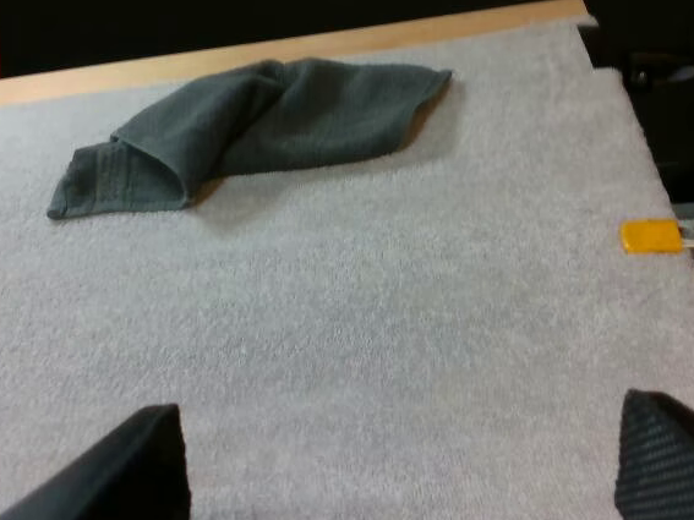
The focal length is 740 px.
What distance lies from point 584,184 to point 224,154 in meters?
0.269

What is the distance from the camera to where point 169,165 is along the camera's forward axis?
0.548m

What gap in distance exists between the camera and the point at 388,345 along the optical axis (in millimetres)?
442

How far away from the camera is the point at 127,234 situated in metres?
0.562

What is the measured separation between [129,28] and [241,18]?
7.12 inches

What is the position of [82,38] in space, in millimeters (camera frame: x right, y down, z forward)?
(-360, -302, 1043)

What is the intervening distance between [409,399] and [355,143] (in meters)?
0.235

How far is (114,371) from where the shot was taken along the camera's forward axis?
0.467 metres

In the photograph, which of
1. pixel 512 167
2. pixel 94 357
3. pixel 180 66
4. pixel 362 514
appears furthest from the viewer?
pixel 180 66

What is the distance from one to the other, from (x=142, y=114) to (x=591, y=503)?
44.8 centimetres

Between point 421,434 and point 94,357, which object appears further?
point 94,357

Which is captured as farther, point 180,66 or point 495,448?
point 180,66

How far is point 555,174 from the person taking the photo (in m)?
0.527

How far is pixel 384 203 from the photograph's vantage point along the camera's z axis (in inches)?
21.10

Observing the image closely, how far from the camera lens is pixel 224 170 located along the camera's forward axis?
586mm

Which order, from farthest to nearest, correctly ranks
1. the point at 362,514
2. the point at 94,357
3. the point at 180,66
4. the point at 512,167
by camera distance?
the point at 180,66, the point at 512,167, the point at 94,357, the point at 362,514

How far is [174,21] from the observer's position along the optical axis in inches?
38.06

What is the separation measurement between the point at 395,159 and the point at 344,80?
103 mm

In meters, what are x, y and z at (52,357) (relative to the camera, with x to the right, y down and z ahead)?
(-0.189, 0.063, 0.485)

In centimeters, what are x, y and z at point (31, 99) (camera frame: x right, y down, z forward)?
(-30.7, -15.6, 74.3)

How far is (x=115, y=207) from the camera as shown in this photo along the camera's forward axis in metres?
0.585

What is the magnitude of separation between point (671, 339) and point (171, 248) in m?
0.336
